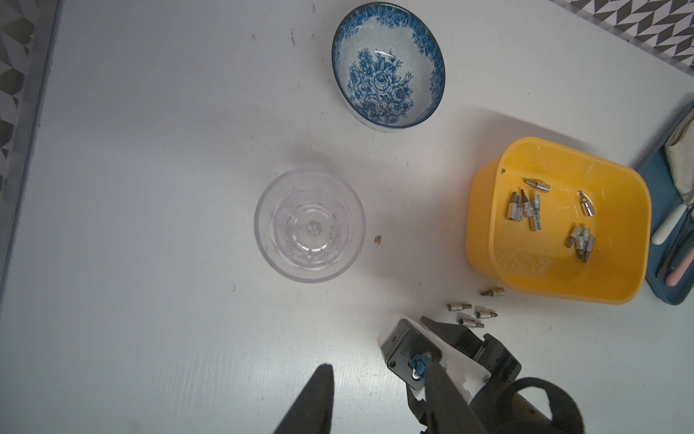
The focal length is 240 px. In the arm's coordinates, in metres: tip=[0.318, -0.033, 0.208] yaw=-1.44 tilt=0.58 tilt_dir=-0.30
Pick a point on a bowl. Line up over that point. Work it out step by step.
Bowl: pixel (389, 69)
Where the gripper would land: (315, 282)
Error right in the picture: about 0.080 m
Error up in the picture: about 0.228 m
Picture right, in the arm's axes = (cos(yaw), sin(yaw)) = (cos(-1.44), sin(-1.44)) = (0.130, -0.991)
Picture up, in the arm's axes = (-sin(yaw), cos(yaw)) = (0.991, 0.130)
Move = error right * picture right + error up * picture up = 0.080 * (0.130, -0.991) + 0.228 * (0.991, 0.130) = (0.236, -0.050) m
Target = tip + move = (0.318, -0.033) + (0.236, -0.050) = (0.554, -0.083) m
Distance to move = sqrt(0.236^2 + (-0.050)^2) = 0.241 m
Already lined up (within 0.02 m)? 0.241 >= 0.02, so no
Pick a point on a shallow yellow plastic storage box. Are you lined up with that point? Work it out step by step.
Shallow yellow plastic storage box: pixel (526, 258)
Where the gripper would land: (315, 282)
Error right in the picture: about 0.296 m
Error up in the picture: about 0.020 m
Picture right, in the arm's axes = (cos(yaw), sin(yaw)) = (cos(-1.44), sin(-1.44)) = (0.130, -0.991)
Picture up, in the arm's axes = (-sin(yaw), cos(yaw)) = (0.991, 0.130)
Move = error right * picture right + error up * picture up = 0.296 * (0.130, -0.991) + 0.020 * (0.991, 0.130) = (0.058, -0.291) m
Target = tip + move = (0.318, -0.033) + (0.058, -0.291) = (0.376, -0.324) m
Distance to move = sqrt(0.058^2 + (-0.291)^2) = 0.297 m
Lined up (within 0.02 m)? 0.297 >= 0.02, so no
